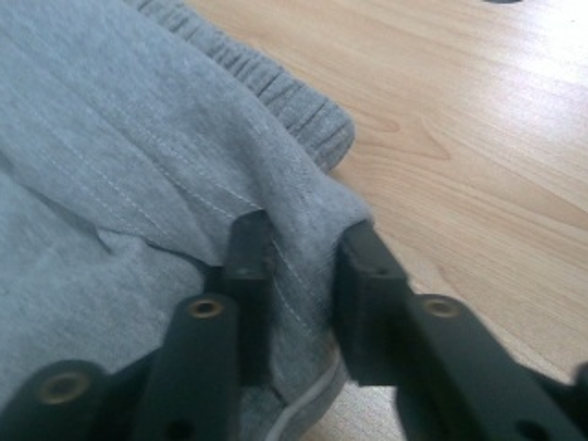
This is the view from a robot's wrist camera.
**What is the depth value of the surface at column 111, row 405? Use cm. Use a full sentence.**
The distance from the camera to the surface at column 111, row 405 is 5.6 cm.

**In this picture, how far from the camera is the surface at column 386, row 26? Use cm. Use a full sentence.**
Measured from the camera, the surface at column 386, row 26 is 21.7 cm away.

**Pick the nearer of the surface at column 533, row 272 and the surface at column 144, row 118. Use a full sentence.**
Between the surface at column 533, row 272 and the surface at column 144, row 118, the one that comes first in depth is the surface at column 144, row 118.

